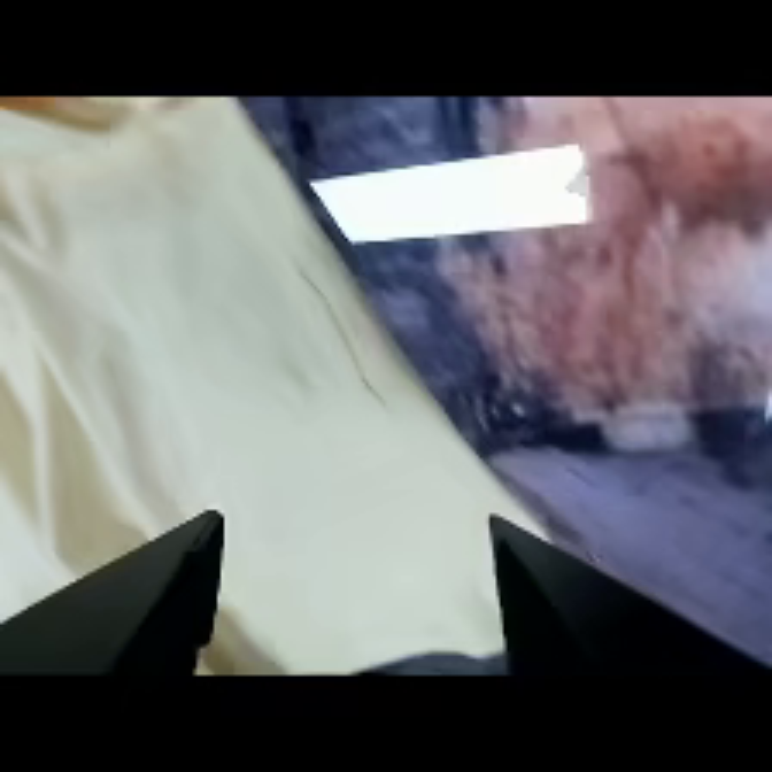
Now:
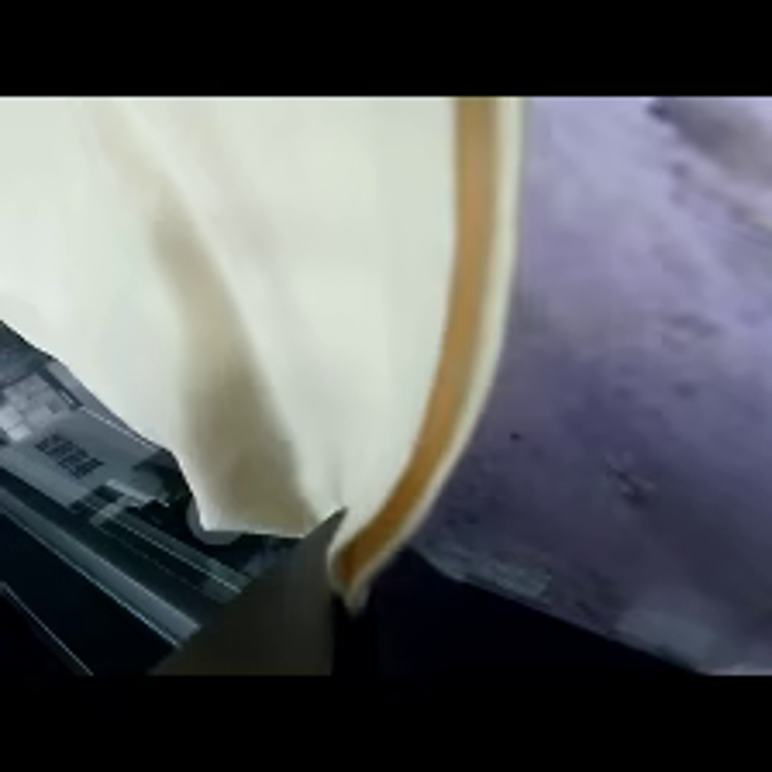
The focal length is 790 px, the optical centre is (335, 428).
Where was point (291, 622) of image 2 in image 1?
on the gripper
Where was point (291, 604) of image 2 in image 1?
on the gripper
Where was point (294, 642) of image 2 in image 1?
on the gripper
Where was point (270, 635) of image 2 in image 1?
on the gripper
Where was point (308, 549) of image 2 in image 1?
on the gripper
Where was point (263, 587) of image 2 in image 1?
on the gripper
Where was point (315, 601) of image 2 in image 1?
on the gripper
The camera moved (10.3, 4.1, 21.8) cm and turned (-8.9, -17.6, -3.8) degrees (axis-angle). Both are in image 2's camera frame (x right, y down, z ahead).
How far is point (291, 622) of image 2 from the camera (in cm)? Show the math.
In image 1: it moves with the camera, so can't triangulate
Estimated depth ~ 11.3 cm
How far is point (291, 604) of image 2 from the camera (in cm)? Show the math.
In image 1: it moves with the camera, so can't triangulate
Estimated depth ~ 11.8 cm
